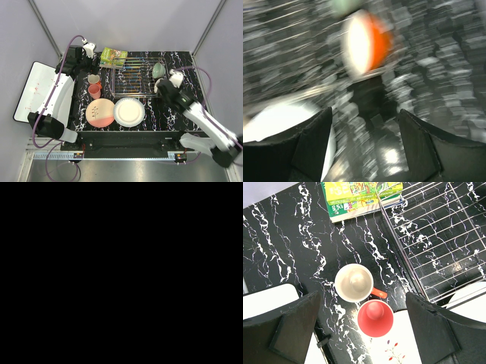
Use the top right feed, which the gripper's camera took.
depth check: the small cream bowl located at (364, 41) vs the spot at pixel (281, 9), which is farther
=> It's the spot at pixel (281, 9).
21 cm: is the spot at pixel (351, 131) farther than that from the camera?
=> Yes
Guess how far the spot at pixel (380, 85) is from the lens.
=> It's about 36 cm away.
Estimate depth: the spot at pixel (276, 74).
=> The camera is 37 cm from the spot at pixel (276, 74).
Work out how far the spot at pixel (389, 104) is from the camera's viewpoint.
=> 36 cm.
